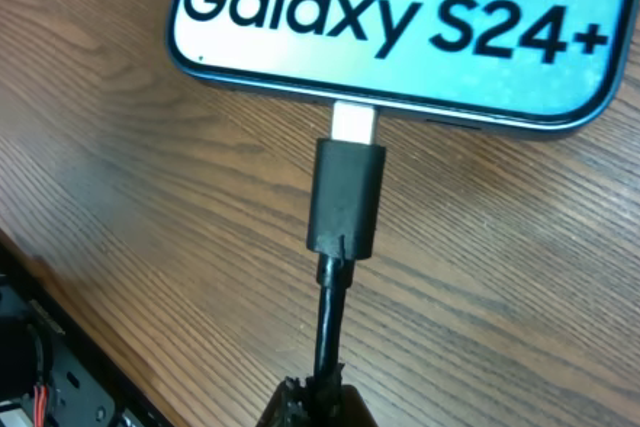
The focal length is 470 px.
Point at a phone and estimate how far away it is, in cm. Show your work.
Location: (473, 50)
Edge pixels: (171, 54), (626, 54)
Size in pixels = 626 - 171 = 455 px
Actual size ≈ 7.3 cm
Depth = focal length · actual size / size in pixels = 470 · 7.3 / 455 = 7.5 cm
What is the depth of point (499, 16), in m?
0.069
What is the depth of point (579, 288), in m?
0.232
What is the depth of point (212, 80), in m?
0.083
